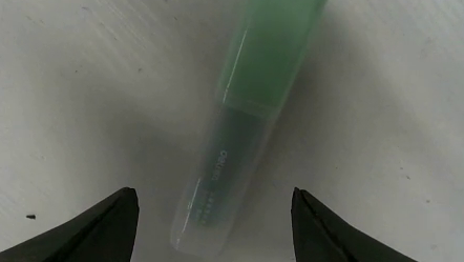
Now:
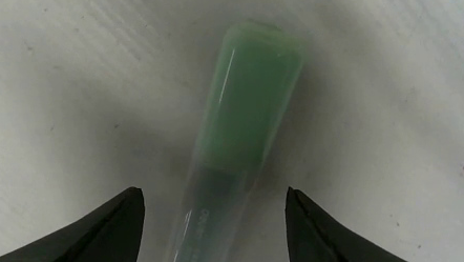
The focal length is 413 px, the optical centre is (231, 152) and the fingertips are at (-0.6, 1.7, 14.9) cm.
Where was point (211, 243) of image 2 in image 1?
[229, 184]
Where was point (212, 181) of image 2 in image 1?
[232, 121]
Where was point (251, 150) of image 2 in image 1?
[271, 90]
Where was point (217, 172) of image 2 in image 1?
[238, 111]
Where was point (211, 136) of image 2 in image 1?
[233, 73]
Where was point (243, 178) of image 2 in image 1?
[262, 120]
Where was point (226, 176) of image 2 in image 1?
[247, 116]
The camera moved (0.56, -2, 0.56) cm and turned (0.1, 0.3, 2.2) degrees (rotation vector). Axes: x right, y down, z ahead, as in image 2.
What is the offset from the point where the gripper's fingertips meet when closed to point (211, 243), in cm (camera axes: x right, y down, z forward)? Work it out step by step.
In image 1: (229, 184)
Lens distortion: small
Corrected for the turn = (229, 184) rotated by (-0.1, -0.3, -2.2) degrees = (228, 185)
Disparity in y = 185 - 243 = -58 px
Pixels from centre = 185 - 152 = 33 px
Depth = (focal length · move down - pixels from centre · move ahead) / disparity = (413 · (-2) - 33 · 0.56) / (-58) = (-826 - 18.48) / (-58) = -844.48 / (-58) = 14.6 cm
Right of the camera = (x - centre x) · depth / focal length = (211 - 231) · 14.6 / 413 = -0.7 cm
Down from the camera = (y - centre y) · depth / focal length = (243 - 152) · 14.6 / 413 = 3.2 cm
Offset = (right, down, depth) - fingertips = (-0.7, 3.2, 14.6) - (-0.6, 1.7, 14.9) = (-0.1, 1.5, -0.3) cm
If I closed now, would that point be between the fingertips? yes
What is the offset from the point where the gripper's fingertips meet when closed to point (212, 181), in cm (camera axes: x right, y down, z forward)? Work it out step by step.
In image 1: (232, 121)
Lens distortion: small
Corrected for the turn = (232, 121) rotated by (-0.1, -0.3, -2.2) degrees = (229, 122)
Disparity in y = 122 - 181 = -59 px
Pixels from centre = 122 - 152 = -30 px
Depth = (focal length · move down - pixels from centre · move ahead) / disparity = (413 · (-2) - (-30) · 0.56) / (-59) = (-826 - (-16.8)) / (-59) = -809.2 / (-59) = 13.7 cm
Right of the camera = (x - centre x) · depth / focal length = (212 - 231) · 13.7 / 413 = -0.6 cm
Down from the camera = (y - centre y) · depth / focal length = (181 - 152) · 13.7 / 413 = 1.0 cm
Offset = (right, down, depth) - fingertips = (-0.6, 1.0, 13.7) - (-0.6, 1.7, 14.9) = (0.0, -0.7, -1.2) cm
If I closed now, would that point be between the fingertips? maybe
